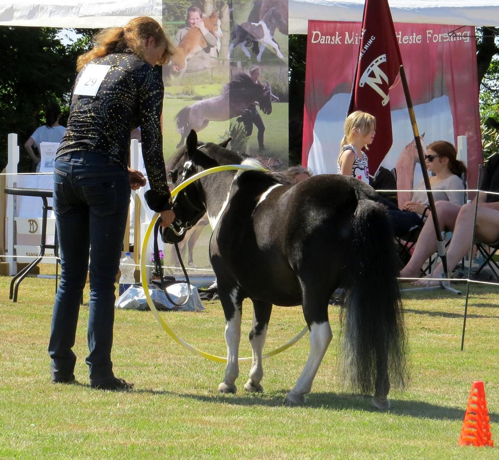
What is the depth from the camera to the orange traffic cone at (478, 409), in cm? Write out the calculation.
Edge pixels: (477, 380), (476, 446)
True span parallel to the image plane ≈ 30.5 cm
Span in pixels = √((477 - 476)² + (446 - 380)²) = 66 px
Focal length ≈ 1510 px
Depth = focal length · true span / span in pixels = 1510 · 30.5 / 66 = 697.8 cm
